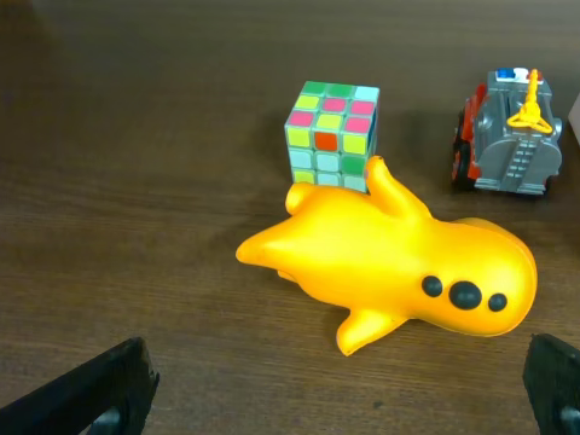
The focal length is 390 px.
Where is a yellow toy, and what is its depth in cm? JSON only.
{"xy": [396, 265], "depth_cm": 18.7}
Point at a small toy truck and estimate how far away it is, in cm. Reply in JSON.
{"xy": [509, 128], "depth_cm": 22.8}
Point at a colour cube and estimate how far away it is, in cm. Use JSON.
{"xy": [332, 119], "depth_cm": 25.9}
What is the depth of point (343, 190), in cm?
21.1
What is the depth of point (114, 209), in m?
0.286
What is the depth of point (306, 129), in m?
0.254
